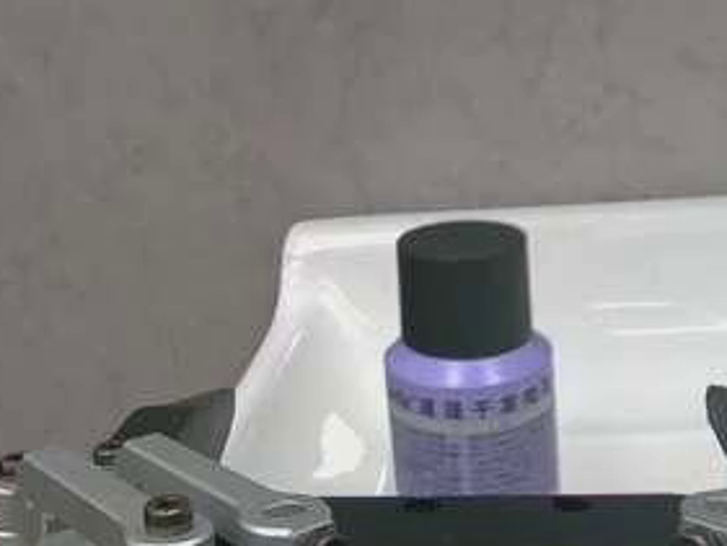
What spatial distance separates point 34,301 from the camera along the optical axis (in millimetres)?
520

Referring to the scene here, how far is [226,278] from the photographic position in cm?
49.7

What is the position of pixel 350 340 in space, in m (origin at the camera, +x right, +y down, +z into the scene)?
(-0.005, 0.027, 0.435)

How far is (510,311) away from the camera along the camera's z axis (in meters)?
0.245

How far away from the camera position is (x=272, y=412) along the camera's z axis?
38.2 centimetres

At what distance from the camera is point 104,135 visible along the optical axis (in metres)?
0.482

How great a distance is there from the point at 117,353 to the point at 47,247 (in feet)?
0.207

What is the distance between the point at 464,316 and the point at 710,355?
0.684 ft

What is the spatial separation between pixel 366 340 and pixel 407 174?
0.080 metres

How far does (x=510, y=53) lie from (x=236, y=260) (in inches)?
6.43

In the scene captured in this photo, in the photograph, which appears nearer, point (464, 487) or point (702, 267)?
point (464, 487)

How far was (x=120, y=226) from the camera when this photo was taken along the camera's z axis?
497 millimetres

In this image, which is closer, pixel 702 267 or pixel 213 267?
pixel 702 267

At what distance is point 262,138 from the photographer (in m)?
0.469

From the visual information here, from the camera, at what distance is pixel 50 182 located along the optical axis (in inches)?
19.51

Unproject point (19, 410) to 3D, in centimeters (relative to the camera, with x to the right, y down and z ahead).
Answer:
(-17.7, 6.9, 54.5)

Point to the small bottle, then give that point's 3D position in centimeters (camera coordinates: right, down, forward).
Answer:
(469, 368), at (2.5, 2.2, 24.5)

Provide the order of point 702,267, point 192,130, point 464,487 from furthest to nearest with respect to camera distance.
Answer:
point 192,130
point 702,267
point 464,487
